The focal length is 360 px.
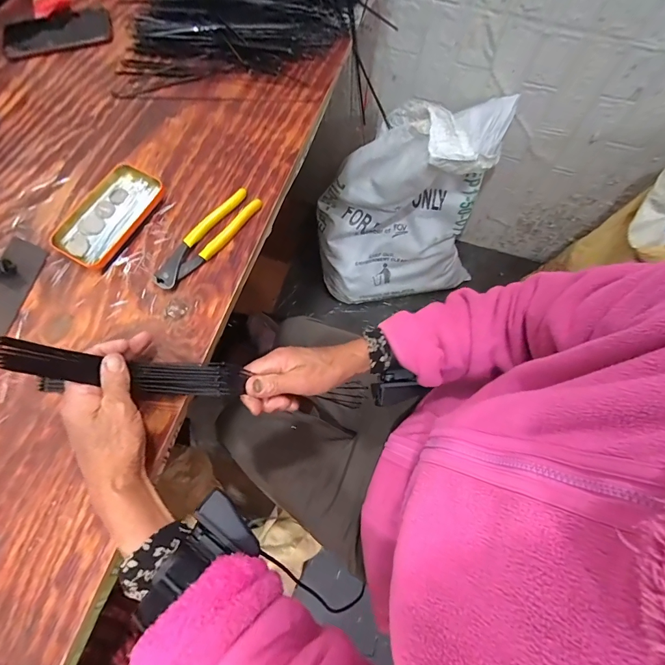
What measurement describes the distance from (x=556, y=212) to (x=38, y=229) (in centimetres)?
128.8

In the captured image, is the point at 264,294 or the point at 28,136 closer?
the point at 28,136

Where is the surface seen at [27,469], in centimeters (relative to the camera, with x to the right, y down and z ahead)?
(-32.3, 14.5, 38.8)

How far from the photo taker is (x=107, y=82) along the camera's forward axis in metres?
0.579

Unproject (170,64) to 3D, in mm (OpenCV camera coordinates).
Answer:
(-263, -435, 587)

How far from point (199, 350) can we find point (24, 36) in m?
0.772

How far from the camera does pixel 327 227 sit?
105.0 centimetres

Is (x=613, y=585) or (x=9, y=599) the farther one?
(x=9, y=599)

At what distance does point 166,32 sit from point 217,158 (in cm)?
24.9

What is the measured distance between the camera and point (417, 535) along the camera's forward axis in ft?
0.897

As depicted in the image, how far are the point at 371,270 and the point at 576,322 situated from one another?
0.864m

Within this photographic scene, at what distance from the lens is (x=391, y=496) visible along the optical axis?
0.424 m

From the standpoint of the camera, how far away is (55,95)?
572 millimetres

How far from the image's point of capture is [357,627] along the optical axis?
2.542 feet

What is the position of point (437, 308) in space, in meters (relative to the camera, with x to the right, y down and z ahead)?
(0.123, -0.028, 0.422)

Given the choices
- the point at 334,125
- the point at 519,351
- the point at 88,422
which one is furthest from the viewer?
the point at 334,125

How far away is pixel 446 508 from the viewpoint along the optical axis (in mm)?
265

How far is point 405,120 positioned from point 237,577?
2.708ft

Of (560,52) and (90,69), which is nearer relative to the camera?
(90,69)

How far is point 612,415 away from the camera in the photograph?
0.195 metres

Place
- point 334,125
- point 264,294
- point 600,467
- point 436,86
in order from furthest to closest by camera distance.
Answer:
point 264,294
point 334,125
point 436,86
point 600,467

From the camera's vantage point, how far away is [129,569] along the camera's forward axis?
11.24 inches

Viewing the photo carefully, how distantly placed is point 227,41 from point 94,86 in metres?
0.225
